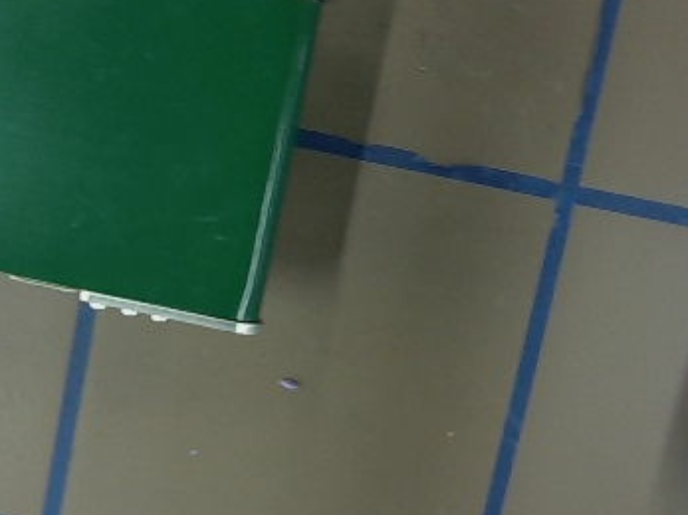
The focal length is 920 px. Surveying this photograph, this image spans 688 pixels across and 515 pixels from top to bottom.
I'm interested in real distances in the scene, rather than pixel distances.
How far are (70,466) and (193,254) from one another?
16.4 centimetres

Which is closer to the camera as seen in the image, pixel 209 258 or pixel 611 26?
pixel 209 258

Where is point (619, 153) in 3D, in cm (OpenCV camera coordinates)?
(14.7, -5.6, 48.9)

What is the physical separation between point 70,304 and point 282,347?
0.377 ft

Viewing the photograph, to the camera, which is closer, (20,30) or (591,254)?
(20,30)

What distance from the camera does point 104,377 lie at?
1.619 ft

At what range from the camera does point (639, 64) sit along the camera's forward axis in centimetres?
48.2

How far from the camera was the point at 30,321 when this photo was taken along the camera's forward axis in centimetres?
48.7

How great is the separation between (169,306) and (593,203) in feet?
0.76

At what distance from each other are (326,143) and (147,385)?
162 millimetres

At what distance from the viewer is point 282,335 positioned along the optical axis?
0.49 metres

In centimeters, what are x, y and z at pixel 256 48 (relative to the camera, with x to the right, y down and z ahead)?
(-3.9, -9.3, 40.5)

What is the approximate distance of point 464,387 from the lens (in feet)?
1.66

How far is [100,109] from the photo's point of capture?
16.01 inches

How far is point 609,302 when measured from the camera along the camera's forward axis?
0.50m

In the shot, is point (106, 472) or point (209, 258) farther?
point (106, 472)

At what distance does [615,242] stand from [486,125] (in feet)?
0.31

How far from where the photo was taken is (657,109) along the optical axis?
1.594ft

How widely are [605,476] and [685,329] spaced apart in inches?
3.66

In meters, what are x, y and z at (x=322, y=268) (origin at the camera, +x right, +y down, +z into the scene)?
(-0.012, 0.006, 0.490)

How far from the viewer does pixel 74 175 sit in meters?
0.41
